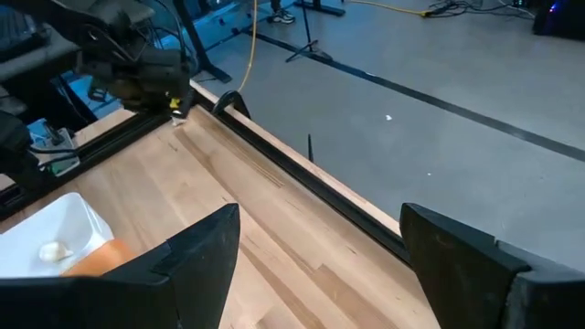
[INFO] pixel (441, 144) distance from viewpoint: 1606 mm
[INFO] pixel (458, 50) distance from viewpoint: 2174 mm
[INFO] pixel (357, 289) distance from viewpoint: 366 mm
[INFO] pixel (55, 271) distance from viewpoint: 466 mm
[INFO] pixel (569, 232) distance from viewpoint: 1177 mm
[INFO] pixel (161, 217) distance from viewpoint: 508 mm
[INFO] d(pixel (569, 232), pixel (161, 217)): 1485 mm
